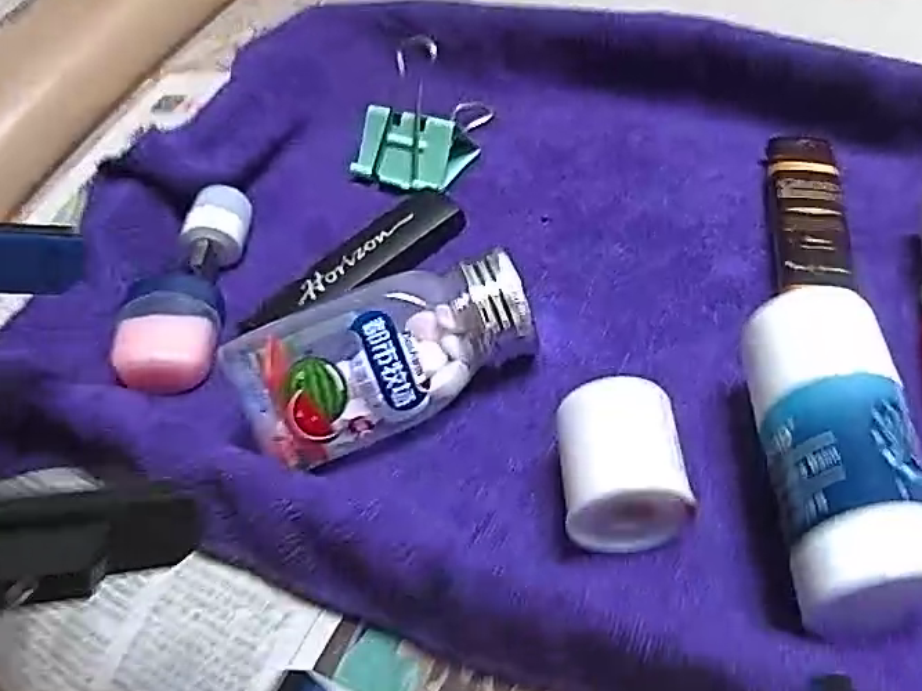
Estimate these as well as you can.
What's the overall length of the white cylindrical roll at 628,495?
42 millimetres
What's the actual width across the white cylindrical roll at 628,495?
28 millimetres
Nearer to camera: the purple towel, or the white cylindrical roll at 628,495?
the white cylindrical roll
